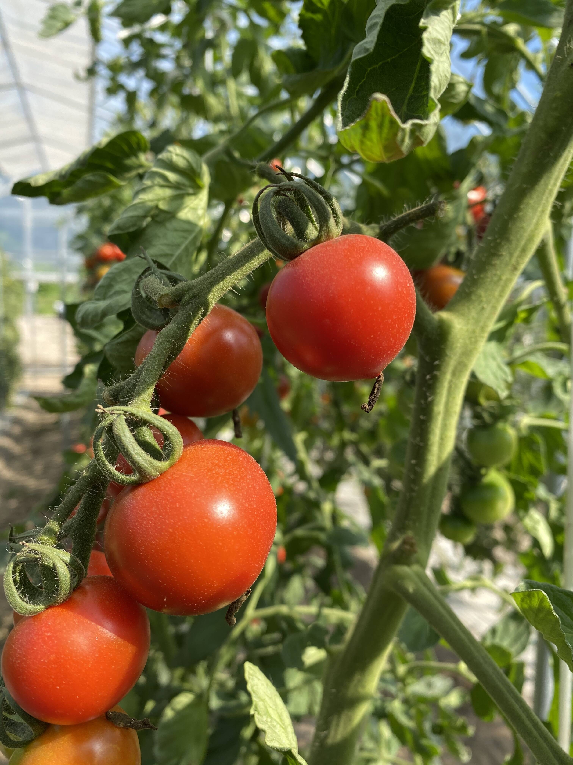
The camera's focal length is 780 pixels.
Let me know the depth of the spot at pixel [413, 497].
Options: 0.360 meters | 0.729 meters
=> 0.360 meters
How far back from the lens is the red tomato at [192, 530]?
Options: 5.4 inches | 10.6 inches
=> 10.6 inches
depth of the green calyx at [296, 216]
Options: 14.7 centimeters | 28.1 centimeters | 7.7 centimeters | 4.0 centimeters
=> 28.1 centimeters
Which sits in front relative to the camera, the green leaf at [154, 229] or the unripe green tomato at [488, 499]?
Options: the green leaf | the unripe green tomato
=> the green leaf
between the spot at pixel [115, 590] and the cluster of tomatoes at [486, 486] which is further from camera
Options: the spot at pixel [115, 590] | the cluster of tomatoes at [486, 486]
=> the cluster of tomatoes at [486, 486]
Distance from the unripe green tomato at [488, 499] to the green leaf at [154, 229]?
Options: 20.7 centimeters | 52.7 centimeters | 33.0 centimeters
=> 33.0 centimeters
